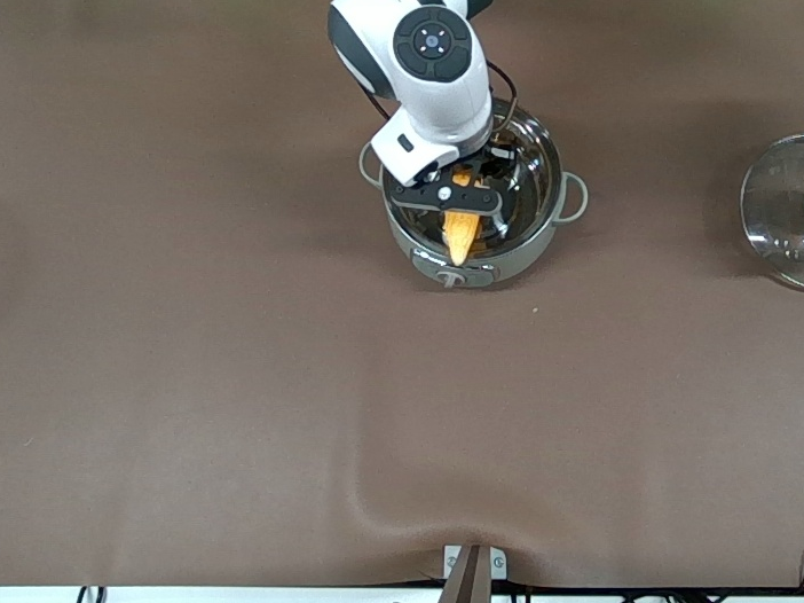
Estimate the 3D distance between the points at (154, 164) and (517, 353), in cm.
62.4
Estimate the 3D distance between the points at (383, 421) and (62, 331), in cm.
47.8
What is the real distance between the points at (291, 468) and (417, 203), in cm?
44.6
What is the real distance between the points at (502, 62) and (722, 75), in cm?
34.9
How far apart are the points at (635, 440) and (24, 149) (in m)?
1.007
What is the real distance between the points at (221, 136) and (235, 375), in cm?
37.0
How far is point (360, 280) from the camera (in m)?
1.090
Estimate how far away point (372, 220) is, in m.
1.124
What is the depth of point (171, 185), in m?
1.148
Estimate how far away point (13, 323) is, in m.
1.078
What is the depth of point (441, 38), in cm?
63.8
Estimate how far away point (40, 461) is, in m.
1.008
